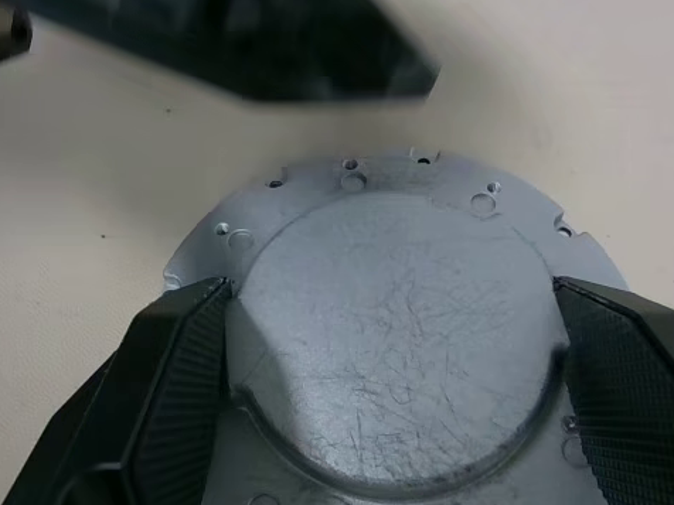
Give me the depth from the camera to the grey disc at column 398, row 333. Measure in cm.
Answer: approximately 9.4 cm
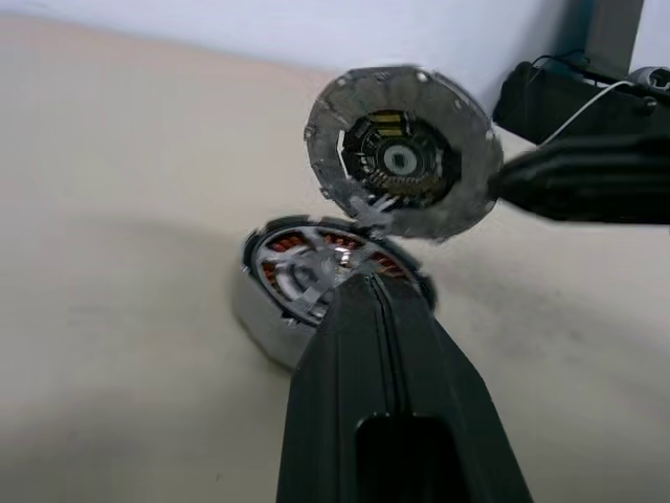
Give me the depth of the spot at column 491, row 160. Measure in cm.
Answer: approximately 14.3 cm
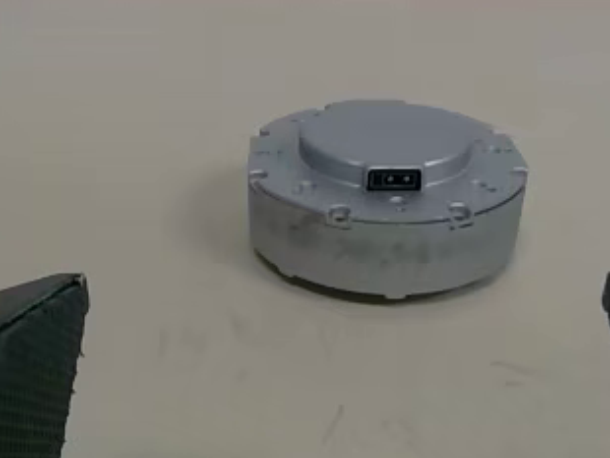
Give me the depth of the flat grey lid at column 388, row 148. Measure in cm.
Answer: approximately 23.0 cm
